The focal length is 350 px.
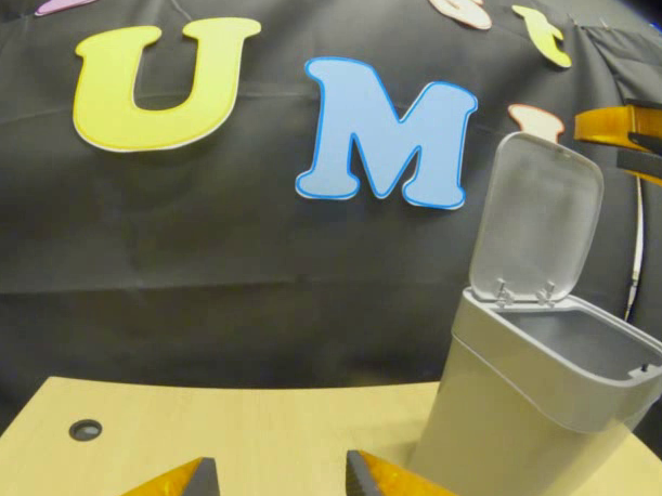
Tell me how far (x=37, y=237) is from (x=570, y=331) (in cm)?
80.3

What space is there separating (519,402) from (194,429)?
15.44 inches

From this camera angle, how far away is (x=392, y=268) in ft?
1.978

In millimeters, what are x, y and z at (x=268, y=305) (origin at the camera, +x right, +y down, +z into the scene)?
(-105, 110, 567)

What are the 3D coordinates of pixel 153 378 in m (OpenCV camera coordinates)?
(-0.311, 0.254, 0.509)

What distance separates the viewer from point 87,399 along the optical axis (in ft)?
1.255

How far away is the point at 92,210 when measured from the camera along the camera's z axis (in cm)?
44.4

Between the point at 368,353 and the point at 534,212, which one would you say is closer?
the point at 534,212

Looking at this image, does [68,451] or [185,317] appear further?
[185,317]

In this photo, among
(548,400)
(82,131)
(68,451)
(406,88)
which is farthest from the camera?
(406,88)

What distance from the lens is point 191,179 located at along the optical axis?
1.622ft

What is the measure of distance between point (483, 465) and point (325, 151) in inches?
19.98

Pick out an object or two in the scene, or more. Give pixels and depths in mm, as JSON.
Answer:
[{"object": "pale wooden bench", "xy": [277, 441], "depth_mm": 376}, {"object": "black cloth wall", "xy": [39, 268], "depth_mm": 415}, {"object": "grey plastic desktop garbage bin", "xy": [516, 419], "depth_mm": 220}]

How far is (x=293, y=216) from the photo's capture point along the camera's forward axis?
555 millimetres

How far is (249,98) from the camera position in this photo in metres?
0.495

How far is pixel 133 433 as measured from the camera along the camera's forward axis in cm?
33.6

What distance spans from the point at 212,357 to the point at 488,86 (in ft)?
2.632

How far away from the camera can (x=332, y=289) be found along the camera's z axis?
0.591 meters
